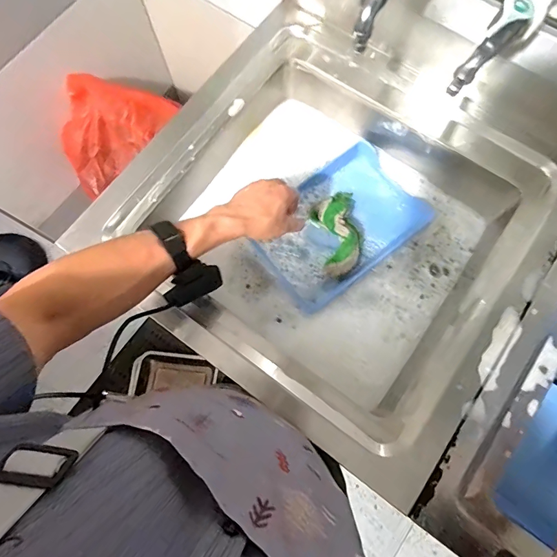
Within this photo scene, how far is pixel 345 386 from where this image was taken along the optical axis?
1.960 ft

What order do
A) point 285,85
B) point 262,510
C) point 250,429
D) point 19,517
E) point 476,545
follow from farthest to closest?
point 285,85
point 476,545
point 250,429
point 262,510
point 19,517

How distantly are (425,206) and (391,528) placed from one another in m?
1.167

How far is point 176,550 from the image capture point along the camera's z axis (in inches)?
8.37

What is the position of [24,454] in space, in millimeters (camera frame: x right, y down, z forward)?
(-146, 101, 214)

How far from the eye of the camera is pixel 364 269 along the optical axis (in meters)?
0.647

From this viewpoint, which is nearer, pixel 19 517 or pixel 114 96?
pixel 19 517

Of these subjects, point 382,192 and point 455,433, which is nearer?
point 455,433

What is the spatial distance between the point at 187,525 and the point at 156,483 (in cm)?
3.2

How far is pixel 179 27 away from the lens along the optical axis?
1.208 m

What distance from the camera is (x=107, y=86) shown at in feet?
2.877

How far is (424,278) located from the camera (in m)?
0.651

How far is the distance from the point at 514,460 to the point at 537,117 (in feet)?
2.028

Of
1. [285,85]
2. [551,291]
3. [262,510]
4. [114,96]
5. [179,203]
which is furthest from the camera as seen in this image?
[114,96]

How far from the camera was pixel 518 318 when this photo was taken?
1.671 feet

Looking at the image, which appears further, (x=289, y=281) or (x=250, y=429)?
(x=289, y=281)

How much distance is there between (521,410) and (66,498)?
1.711ft

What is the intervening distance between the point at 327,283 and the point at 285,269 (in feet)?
0.261

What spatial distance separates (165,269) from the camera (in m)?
0.425

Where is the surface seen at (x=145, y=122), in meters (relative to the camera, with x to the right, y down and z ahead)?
(-0.338, -0.396, 0.946)

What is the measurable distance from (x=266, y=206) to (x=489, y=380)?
0.372m

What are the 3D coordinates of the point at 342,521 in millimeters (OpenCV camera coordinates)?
(56, 210, 322)

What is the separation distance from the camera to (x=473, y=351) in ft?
1.631
